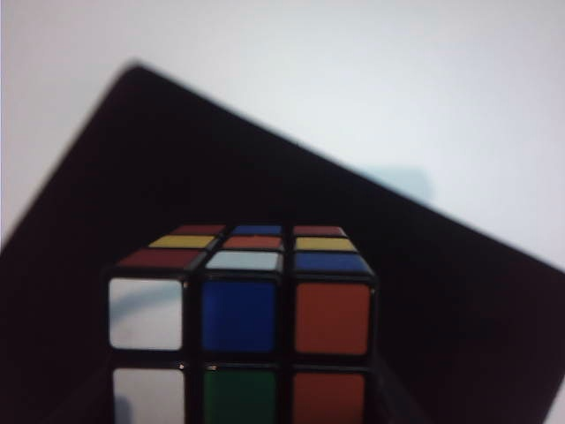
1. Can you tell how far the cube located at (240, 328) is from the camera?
8.3 cm.
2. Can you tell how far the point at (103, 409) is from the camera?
8.4 cm.
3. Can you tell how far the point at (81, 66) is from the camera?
32.7 cm.
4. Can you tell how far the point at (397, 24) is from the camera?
30.4 cm.
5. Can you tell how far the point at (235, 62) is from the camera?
31.2 cm.
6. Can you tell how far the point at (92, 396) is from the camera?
8.4 cm.
